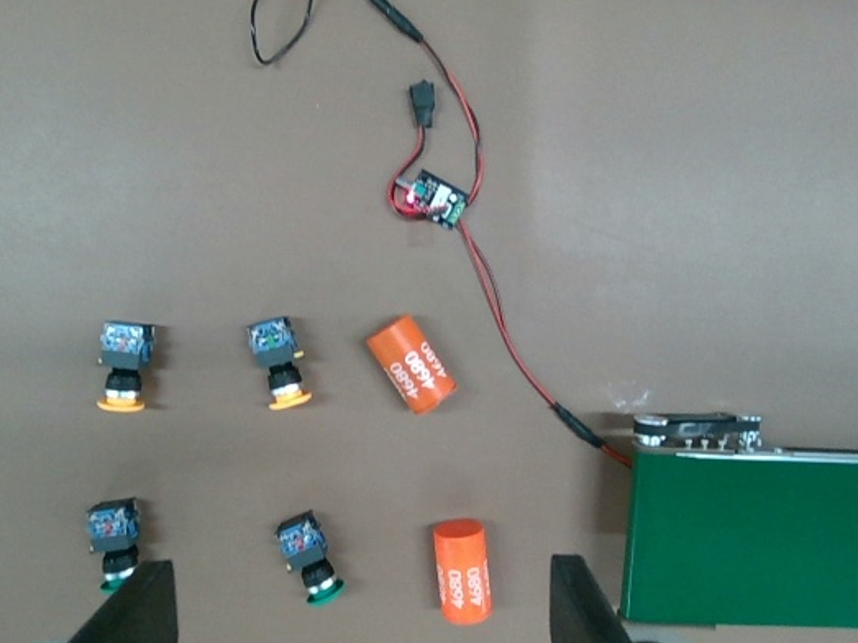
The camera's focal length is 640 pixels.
How far ahead of the fingertips, in the direction they point, is the orange cylinder seen at (404, 350) in centimetres?
37.9
Sideways and up-down adjustment to point the claw at the orange cylinder seen at (404, 350) in centimetres?
right by 0.7, then up by 1.4
